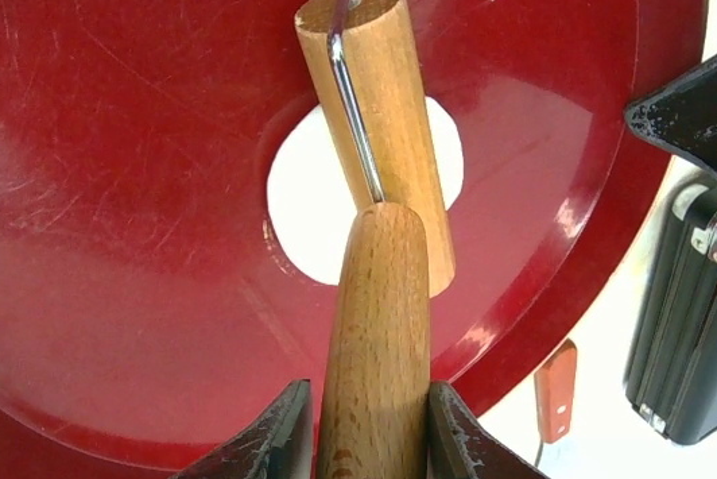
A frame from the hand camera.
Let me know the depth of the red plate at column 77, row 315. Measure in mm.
196 millimeters.
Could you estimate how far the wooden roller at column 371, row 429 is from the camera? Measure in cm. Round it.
11 centimeters.
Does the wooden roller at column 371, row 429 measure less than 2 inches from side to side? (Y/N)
Y.
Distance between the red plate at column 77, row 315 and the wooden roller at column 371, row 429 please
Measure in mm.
136 millimeters.
